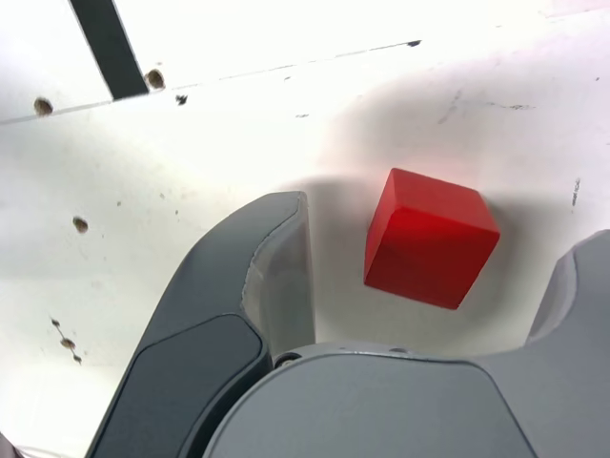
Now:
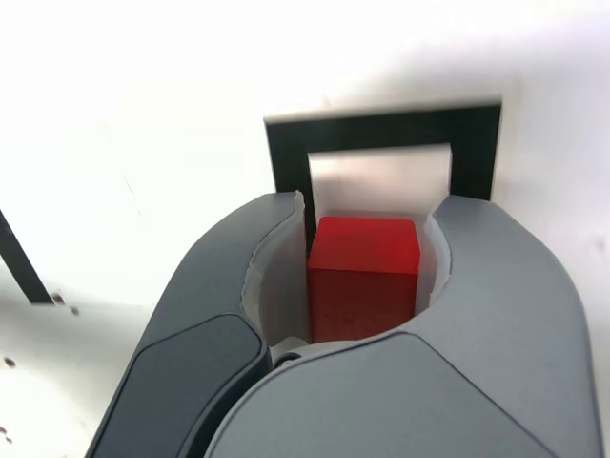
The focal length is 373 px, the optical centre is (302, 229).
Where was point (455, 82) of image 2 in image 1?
out of view
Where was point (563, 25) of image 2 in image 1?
out of view
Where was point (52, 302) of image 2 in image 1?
[146, 90]
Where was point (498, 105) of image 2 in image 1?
out of view
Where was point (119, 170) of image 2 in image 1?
out of view
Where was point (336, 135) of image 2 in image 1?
out of view
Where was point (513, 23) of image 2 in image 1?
out of view
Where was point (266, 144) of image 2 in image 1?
out of view
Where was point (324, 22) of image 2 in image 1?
out of view
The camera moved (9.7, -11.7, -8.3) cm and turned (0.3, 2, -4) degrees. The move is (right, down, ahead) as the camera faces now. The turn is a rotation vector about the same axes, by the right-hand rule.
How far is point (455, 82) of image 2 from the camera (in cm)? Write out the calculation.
Match in image 1: out of view, so can't triangulate
Depth by eye ≈ 14.4 cm
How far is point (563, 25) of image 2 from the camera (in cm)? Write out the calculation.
Match in image 1: out of view, so can't triangulate
Depth by eye ≈ 13.0 cm
